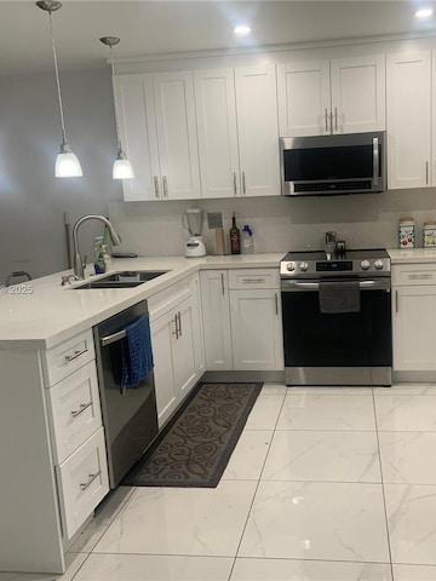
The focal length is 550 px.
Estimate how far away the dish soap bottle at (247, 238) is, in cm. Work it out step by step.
Opposite edges: (247, 224), (248, 253)
True size ~ 24.4 cm
Size in the image = sqrt((248 - 247)**2 + (253 - 224)**2) = 29 px
Depth = focal length * true size / size in the image = 550 * 24.4 / 29 = 462.8 cm
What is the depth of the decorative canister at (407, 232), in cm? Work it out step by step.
Opposite edges: (406, 216), (406, 248)
True size ~ 24.6 cm
Size in the image = 248 - 216 = 32 px
Depth = focal length * true size / size in the image = 550 * 24.6 / 32 = 422.8 cm
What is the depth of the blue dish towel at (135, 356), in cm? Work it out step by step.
Opposite edges: (137, 318), (137, 386)
True size ~ 33.0 cm
Size in the image = 386 - 318 = 68 px
Depth = focal length * true size / size in the image = 550 * 33.0 / 68 = 266.9 cm
